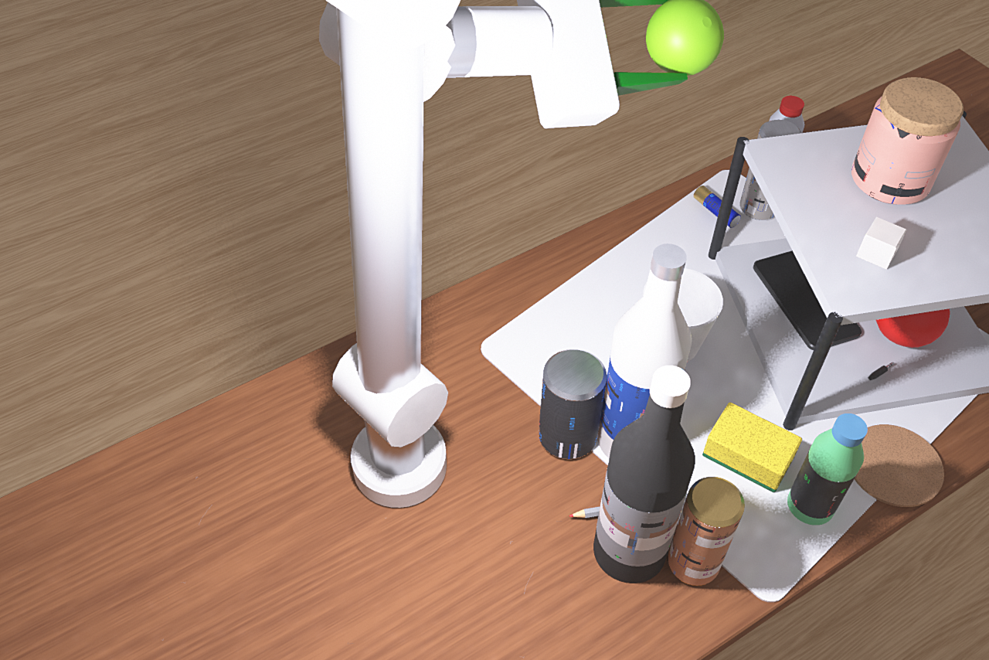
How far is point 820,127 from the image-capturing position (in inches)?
57.68

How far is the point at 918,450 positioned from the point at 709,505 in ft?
1.093

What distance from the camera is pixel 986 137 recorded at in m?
1.455

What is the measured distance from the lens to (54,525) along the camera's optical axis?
1.057 meters

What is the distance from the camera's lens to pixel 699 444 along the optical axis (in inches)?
44.15

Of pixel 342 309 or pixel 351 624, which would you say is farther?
pixel 342 309

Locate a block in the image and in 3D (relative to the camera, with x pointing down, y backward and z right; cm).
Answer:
(881, 243), at (-8.7, -100.7, 38.9)

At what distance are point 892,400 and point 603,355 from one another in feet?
1.092

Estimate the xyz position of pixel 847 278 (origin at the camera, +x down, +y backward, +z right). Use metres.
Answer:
(-0.052, -1.019, 0.359)

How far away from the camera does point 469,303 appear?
125.2 centimetres

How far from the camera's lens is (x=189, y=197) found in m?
2.442

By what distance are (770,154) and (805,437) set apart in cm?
32.3

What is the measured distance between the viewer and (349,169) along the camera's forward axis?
2.497 feet

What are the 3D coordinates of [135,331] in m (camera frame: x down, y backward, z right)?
(0.004, -2.181, -0.781)

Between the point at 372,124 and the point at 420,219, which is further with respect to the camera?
the point at 420,219

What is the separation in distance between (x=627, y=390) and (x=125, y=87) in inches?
85.21

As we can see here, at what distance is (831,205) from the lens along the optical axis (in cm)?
108.4

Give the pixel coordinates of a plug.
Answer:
[879,372]

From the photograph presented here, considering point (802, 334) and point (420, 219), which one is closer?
point (420, 219)
